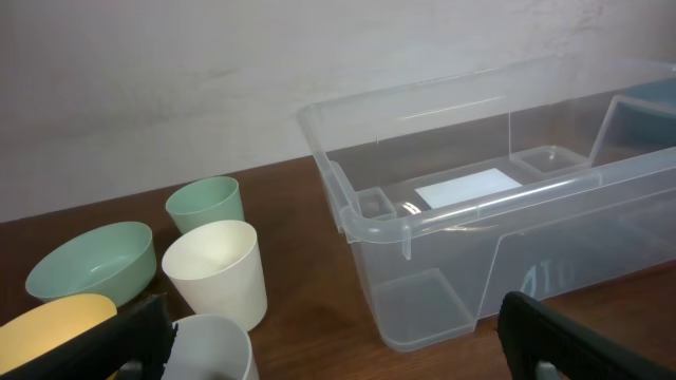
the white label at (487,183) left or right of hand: right
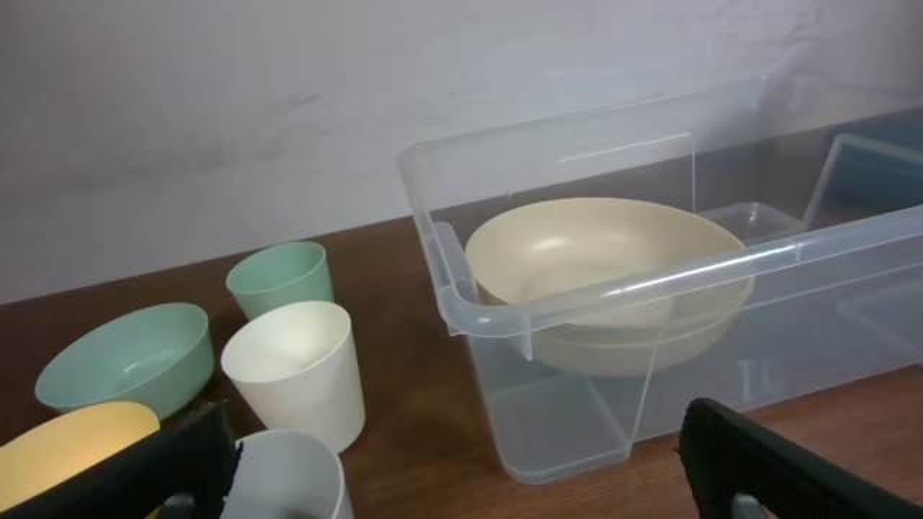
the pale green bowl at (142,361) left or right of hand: left
